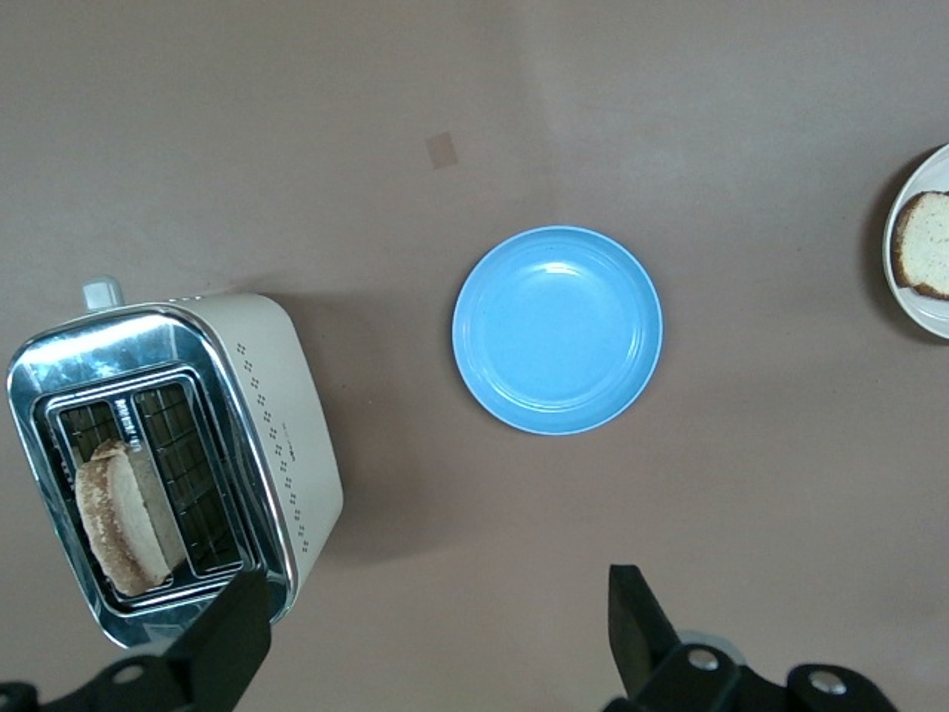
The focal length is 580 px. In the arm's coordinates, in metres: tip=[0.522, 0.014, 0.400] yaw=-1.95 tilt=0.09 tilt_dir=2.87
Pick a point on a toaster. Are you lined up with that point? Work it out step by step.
Toaster: pixel (196, 378)
Where the gripper would land: (464, 355)
Gap right in the image: about -0.176 m
Gap up in the image: about 0.016 m, after correcting for the viewing angle (in raw pixels, the point is below the landing spot)
Image right, in the arm's axes = (cos(yaw), sin(yaw)) = (cos(-1.95), sin(-1.95)) = (-0.370, -0.929)
Image up, in the arm's axes = (-sin(yaw), cos(yaw)) = (0.929, -0.370)
Move = gap right * image right + gap up * image up = -0.176 * (-0.370, -0.929) + 0.016 * (0.929, -0.370) = (0.080, 0.158) m
Goal = tip + move = (0.522, 0.014) + (0.080, 0.158) = (0.602, 0.172) m
Distance to move = sqrt(0.080^2 + 0.158^2) = 0.177 m
Lined up (within 0.02 m)? 0.177 >= 0.02, so no
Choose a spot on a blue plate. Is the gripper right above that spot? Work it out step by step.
Blue plate: pixel (558, 315)
Where the gripper would land: (464, 355)
Gap right in the image: about 0.091 m
Gap up in the image: about 0.035 m
Image right, in the arm's axes = (cos(yaw), sin(yaw)) = (cos(-1.95), sin(-1.95)) = (-0.370, -0.929)
Image up, in the arm's axes = (-sin(yaw), cos(yaw)) = (0.929, -0.370)
Move = gap right * image right + gap up * image up = 0.091 * (-0.370, -0.929) + 0.035 * (0.929, -0.370) = (-0.001, -0.097) m
Goal = tip + move = (0.522, 0.014) + (-0.001, -0.097) = (0.521, -0.083) m
Distance to move = sqrt((-0.001)^2 + (-0.097)^2) = 0.097 m
Lined up (within 0.02 m)? 0.097 >= 0.02, so no
